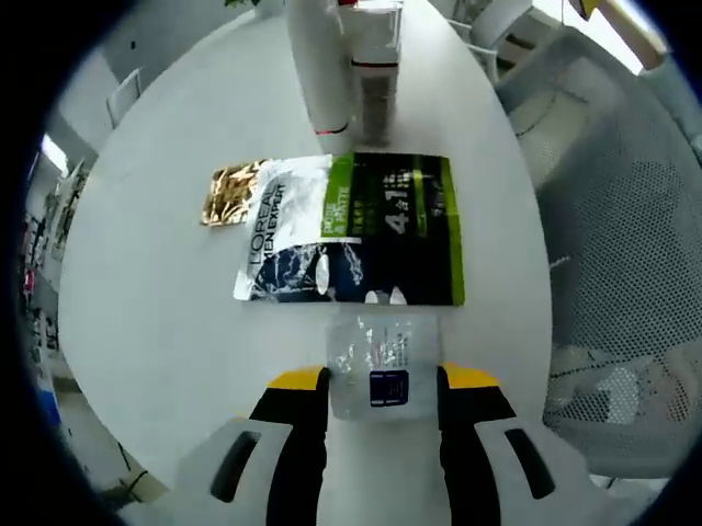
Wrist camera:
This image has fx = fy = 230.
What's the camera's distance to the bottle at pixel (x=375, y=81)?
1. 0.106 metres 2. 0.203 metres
1. 0.106 metres
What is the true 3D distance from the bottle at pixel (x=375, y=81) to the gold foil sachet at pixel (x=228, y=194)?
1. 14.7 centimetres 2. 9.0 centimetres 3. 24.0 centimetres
1. 14.7 centimetres
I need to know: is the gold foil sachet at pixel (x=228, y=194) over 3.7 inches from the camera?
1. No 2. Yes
2. Yes
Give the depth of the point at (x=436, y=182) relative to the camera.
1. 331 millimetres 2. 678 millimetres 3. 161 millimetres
3. 161 millimetres
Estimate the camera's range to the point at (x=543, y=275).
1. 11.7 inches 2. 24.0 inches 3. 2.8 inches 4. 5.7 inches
4. 5.7 inches
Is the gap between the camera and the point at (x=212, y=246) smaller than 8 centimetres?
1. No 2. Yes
1. No
